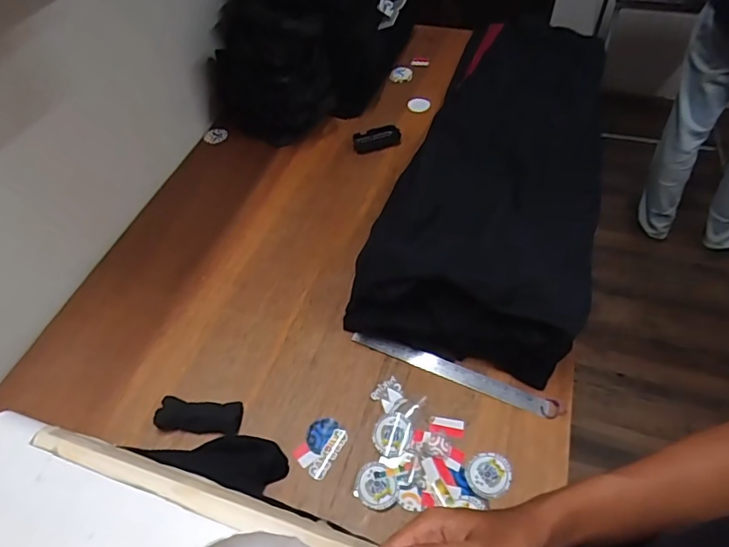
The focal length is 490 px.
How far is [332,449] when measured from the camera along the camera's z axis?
730 mm

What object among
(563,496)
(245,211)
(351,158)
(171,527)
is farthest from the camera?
(351,158)

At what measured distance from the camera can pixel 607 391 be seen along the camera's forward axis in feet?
5.255

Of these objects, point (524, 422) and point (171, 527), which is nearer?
point (171, 527)

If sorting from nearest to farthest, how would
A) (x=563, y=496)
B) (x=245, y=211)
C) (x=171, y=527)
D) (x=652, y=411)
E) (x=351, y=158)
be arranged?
(x=563, y=496), (x=171, y=527), (x=245, y=211), (x=351, y=158), (x=652, y=411)

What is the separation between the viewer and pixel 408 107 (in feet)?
4.105

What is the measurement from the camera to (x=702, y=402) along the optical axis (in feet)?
5.117

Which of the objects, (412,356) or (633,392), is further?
(633,392)

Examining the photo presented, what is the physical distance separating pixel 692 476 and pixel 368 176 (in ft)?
2.712

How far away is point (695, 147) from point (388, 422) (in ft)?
5.203

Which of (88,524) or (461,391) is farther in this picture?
(461,391)

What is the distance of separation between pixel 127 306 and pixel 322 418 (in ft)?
1.428

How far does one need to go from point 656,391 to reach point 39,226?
175.4 centimetres

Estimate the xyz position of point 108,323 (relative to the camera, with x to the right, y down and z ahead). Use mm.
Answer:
(-467, 92, 898)

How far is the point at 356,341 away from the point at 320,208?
1.107ft

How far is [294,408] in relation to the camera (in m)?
0.764

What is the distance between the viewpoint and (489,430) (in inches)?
29.03

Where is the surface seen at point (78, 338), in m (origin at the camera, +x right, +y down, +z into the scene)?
(-0.518, 0.118, 0.890)

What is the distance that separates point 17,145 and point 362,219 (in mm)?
644

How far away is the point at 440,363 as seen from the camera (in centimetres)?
80.2

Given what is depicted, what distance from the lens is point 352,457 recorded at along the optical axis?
0.724m

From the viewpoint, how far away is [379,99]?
1299 millimetres

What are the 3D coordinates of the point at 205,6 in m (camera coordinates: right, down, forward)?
(-0.367, -0.617, 1.137)
